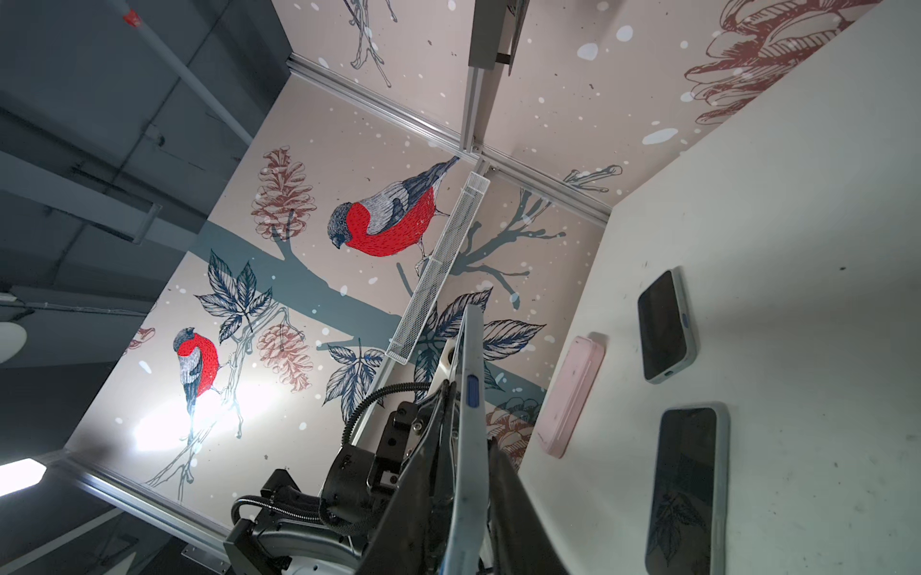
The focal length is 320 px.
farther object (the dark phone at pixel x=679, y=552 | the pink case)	The pink case.
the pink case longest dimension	200 mm.
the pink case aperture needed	66 mm.
